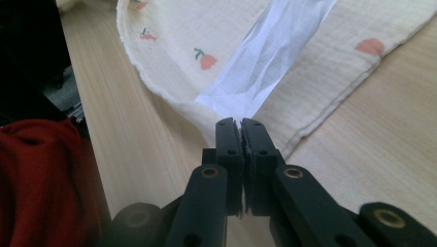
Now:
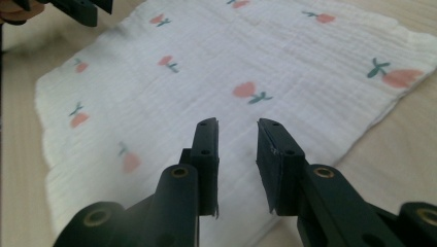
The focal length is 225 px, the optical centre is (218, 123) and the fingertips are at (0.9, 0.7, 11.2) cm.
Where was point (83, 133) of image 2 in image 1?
[157, 44]
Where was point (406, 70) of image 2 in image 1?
out of view
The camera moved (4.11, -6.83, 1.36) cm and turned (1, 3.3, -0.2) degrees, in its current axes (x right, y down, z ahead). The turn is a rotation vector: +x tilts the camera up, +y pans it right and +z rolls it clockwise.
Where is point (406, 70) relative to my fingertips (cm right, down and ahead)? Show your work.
Same point in image 1: out of view, so can't triangulate
Depth by eye ≈ 14.4 cm
Right of the camera ≈ 12.2 cm
Down from the camera ≈ -3.4 cm
Offset = (right, down, depth) − fingertips = (12.2, -3.4, 14.4) − (0.9, 0.7, 11.2) = (11.3, -4.1, 3.2) cm
Would closing now pinch that exact spot? no
